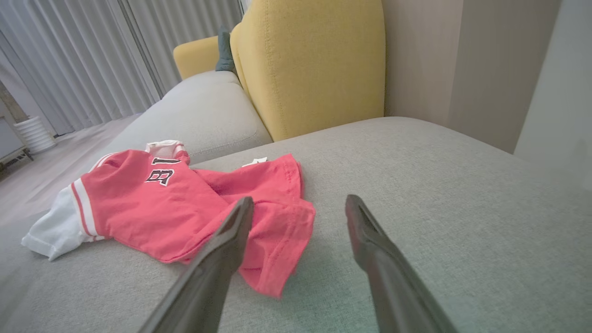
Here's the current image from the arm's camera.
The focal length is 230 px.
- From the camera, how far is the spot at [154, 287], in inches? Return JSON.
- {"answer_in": 8.0}
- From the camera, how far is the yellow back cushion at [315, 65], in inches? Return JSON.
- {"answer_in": 19.9}
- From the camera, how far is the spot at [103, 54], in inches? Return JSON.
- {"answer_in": 112.5}
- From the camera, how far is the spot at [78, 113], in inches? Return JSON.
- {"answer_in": 121.8}
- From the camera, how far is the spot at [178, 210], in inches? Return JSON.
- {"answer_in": 9.2}
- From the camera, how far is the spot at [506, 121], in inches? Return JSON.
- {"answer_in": 20.5}
